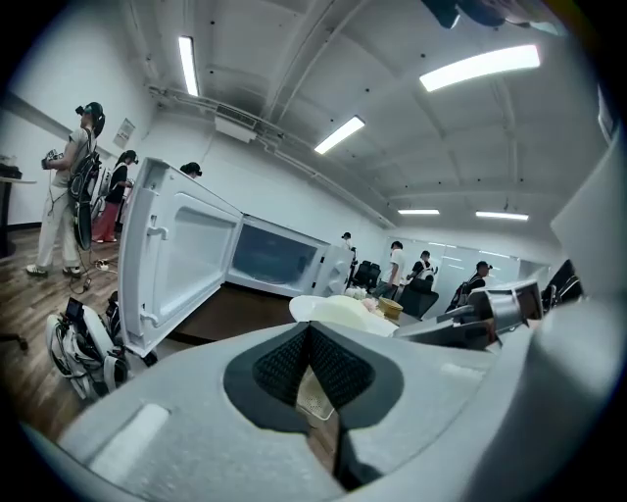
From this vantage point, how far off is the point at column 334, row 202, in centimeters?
Looks like 439.8 centimeters.
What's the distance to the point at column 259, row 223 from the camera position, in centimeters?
Somewhere near 47.8 centimeters.
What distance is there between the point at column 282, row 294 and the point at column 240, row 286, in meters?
0.156 meters
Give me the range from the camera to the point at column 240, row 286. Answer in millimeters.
Its depth is about 493 millimeters.
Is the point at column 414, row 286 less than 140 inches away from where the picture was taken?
Yes
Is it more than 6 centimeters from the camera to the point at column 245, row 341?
Yes
